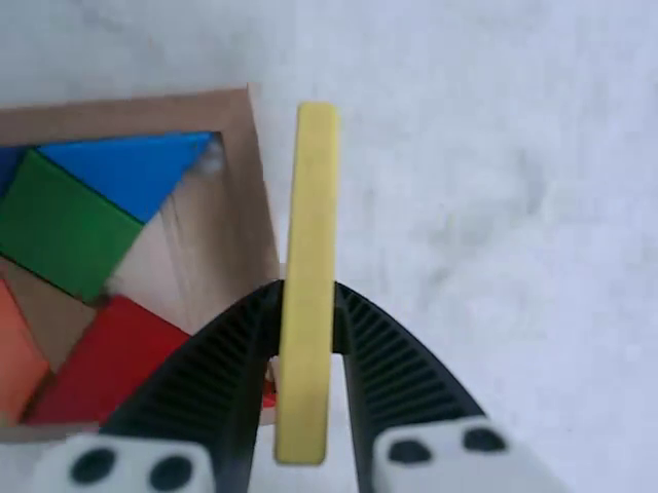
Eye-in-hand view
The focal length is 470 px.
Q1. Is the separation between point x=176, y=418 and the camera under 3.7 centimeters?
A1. no

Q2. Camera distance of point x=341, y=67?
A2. 13.0 centimeters

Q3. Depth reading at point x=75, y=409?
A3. 18.1 centimeters

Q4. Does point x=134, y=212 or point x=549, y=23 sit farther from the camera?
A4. point x=134, y=212

